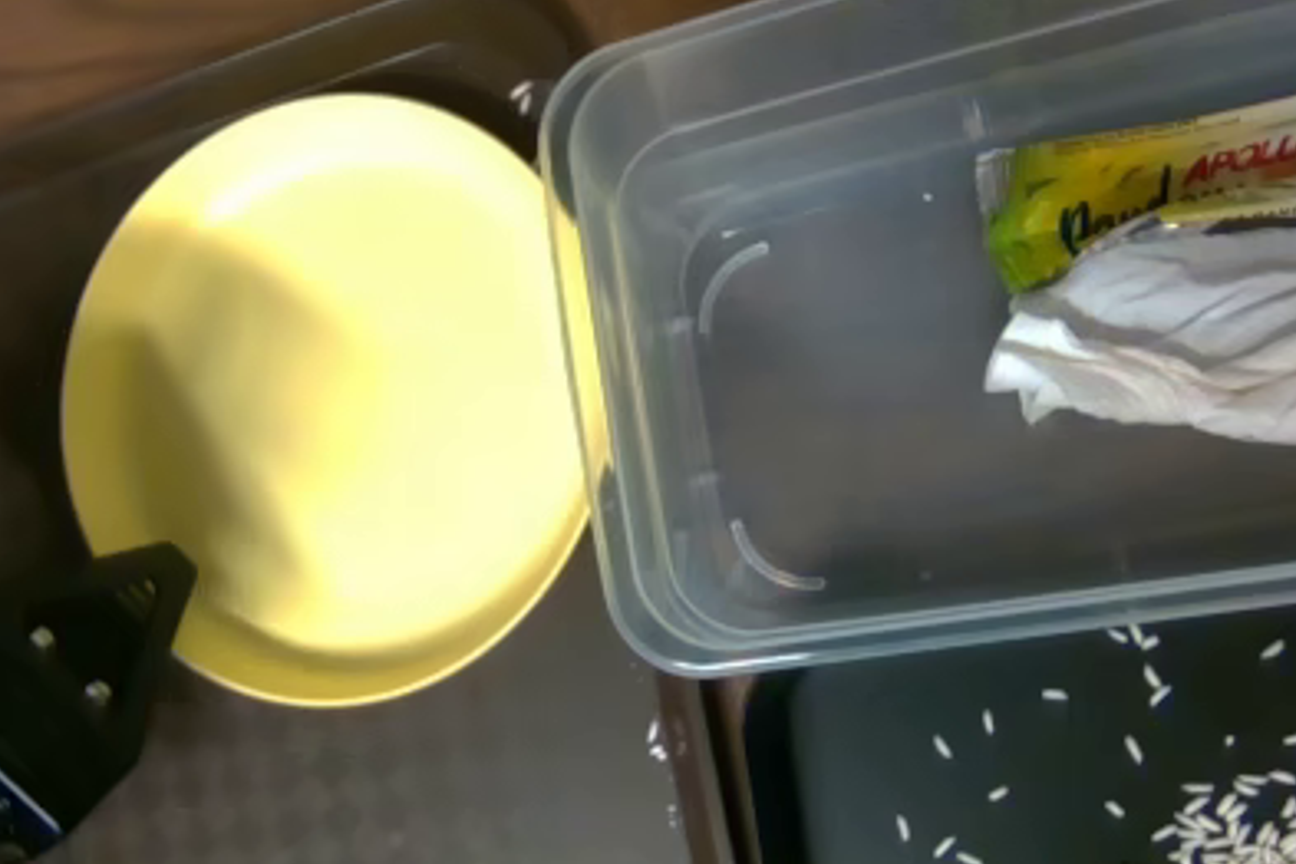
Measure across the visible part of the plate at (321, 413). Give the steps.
Actual size: about 18.8 cm
Edges: (273, 109), (356, 700)
Size in pixels = sqrt((356 - 273)^2 + (700 - 109)^2) = 597 px
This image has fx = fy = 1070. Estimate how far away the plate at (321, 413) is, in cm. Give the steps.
Depth = focal length * actual size / size in pixels = 1070 * 18.8 / 597 = 33.7 cm
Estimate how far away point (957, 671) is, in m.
0.295
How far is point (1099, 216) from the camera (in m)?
0.270
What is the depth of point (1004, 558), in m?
0.289
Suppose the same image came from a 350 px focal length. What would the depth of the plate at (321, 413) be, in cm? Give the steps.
Depth = focal length * actual size / size in pixels = 350 * 18.8 / 597 = 11.0 cm
